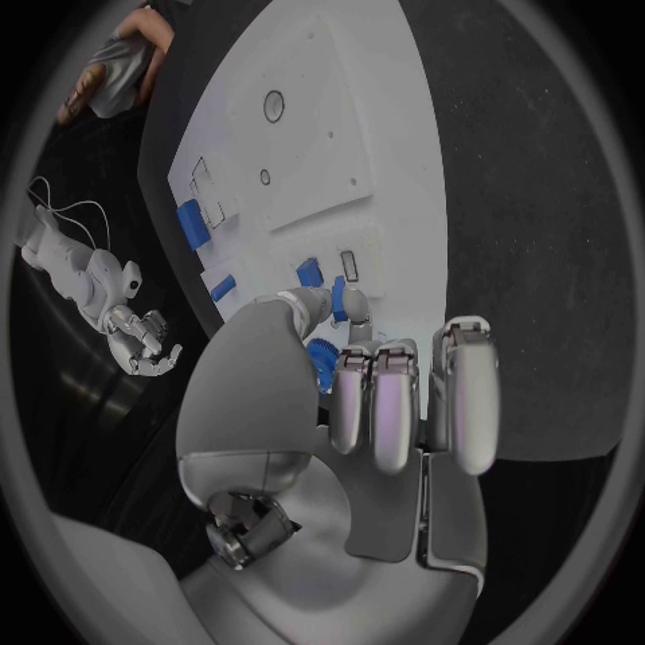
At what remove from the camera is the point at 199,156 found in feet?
0.55

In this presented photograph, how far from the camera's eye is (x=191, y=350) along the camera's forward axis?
98.6 cm

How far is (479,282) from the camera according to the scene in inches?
4.31

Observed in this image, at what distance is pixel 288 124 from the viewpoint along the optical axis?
104 millimetres

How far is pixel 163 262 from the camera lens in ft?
2.51

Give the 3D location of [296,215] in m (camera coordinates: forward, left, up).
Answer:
(0.145, 0.025, 0.075)

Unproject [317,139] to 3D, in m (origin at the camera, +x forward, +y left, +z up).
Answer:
(0.103, 0.005, 0.103)

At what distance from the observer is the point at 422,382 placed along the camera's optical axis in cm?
18.1

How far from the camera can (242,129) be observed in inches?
4.70

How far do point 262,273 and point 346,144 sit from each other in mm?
162

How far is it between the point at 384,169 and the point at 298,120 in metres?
0.07

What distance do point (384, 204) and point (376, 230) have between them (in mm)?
16

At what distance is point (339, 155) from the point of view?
104mm

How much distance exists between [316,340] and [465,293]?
173 mm

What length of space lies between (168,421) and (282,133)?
1310 millimetres

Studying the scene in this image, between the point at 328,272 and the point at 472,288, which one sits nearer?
the point at 472,288

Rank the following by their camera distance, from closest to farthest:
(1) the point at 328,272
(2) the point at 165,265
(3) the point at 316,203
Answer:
(3) the point at 316,203 < (1) the point at 328,272 < (2) the point at 165,265

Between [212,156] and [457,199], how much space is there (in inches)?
9.19

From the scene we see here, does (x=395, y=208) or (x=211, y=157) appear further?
(x=211, y=157)

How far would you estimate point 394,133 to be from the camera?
0.282 ft

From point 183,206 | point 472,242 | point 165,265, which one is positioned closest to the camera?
point 472,242

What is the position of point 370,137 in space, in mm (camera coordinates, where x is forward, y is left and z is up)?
(94, -29, 98)

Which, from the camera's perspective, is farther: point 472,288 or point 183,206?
point 183,206
